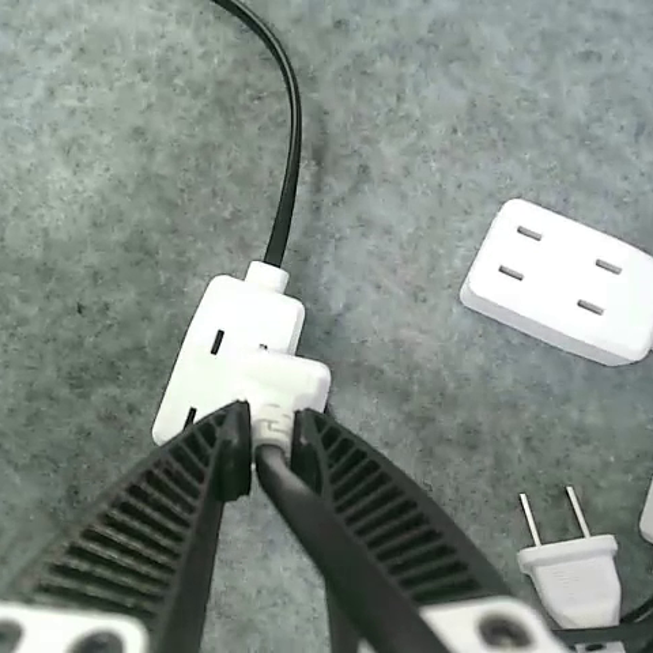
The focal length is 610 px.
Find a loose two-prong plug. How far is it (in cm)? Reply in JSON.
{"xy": [567, 569], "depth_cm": 15.3}
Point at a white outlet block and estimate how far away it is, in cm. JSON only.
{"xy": [223, 357], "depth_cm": 15.6}
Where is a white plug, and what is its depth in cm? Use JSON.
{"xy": [286, 385], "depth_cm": 14.7}
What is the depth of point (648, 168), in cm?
18.4
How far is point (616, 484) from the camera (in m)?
0.169
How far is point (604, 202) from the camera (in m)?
0.183
